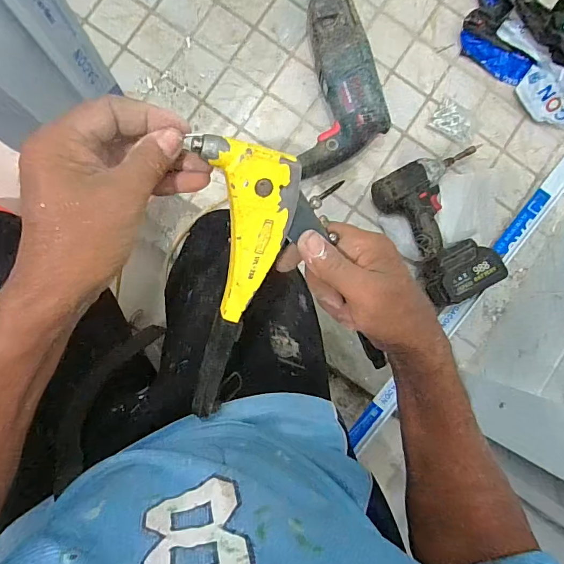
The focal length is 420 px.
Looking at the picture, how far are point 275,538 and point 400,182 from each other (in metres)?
0.600

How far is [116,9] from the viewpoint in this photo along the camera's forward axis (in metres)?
0.742

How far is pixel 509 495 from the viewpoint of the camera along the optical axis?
348 mm

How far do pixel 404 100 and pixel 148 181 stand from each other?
0.660 m

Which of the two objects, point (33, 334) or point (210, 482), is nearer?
point (33, 334)

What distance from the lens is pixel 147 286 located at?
0.726 metres

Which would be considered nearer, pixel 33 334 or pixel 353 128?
pixel 33 334

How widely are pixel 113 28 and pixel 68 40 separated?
0.516 m

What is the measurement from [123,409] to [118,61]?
2.029ft

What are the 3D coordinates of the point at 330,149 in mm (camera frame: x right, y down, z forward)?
(81, -224, 706)

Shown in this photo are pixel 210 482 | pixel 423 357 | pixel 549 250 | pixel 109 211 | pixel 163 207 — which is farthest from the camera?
pixel 549 250

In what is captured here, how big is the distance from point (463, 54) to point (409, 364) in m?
0.700

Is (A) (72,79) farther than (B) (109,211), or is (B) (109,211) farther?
(A) (72,79)

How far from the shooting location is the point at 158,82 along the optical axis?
0.742 metres

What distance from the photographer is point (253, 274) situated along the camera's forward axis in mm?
326

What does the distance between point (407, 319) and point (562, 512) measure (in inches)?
12.31

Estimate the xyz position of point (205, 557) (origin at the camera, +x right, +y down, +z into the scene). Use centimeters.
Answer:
(-4.1, 14.8, 22.1)

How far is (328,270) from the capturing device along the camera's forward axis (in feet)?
1.048

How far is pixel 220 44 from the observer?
0.748m

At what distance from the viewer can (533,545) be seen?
34.3 centimetres

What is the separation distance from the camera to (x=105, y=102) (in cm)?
25.3

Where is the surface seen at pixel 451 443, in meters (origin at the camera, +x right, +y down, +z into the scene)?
(0.140, 0.133, 0.344)

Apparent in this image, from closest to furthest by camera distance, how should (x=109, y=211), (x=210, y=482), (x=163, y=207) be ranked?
(x=109, y=211) < (x=210, y=482) < (x=163, y=207)
